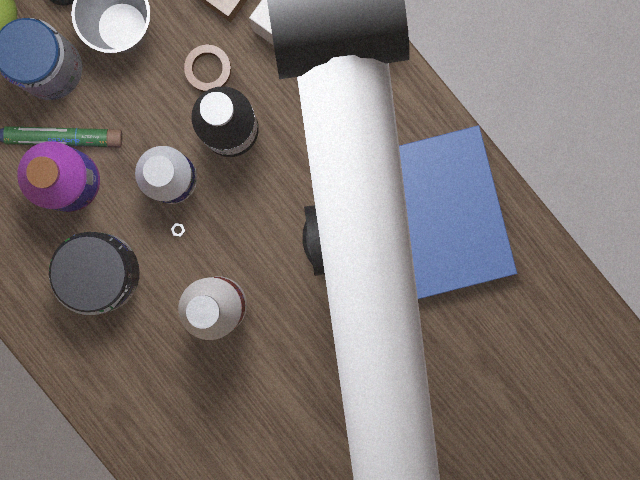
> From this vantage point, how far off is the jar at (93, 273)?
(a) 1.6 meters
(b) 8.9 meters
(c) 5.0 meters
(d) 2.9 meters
(a) 1.6 meters
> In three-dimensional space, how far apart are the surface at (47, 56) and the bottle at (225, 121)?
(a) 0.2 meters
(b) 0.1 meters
(a) 0.2 meters
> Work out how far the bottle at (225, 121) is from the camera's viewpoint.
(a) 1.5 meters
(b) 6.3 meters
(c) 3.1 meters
(a) 1.5 meters
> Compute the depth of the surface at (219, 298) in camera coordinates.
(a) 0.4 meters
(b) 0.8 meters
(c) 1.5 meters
(c) 1.5 meters
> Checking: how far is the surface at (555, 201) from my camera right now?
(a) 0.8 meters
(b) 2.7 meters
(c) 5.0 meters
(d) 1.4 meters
(b) 2.7 meters
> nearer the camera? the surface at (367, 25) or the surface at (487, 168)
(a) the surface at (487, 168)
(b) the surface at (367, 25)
(b) the surface at (367, 25)
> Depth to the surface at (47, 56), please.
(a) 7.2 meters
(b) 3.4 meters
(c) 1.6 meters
(c) 1.6 meters
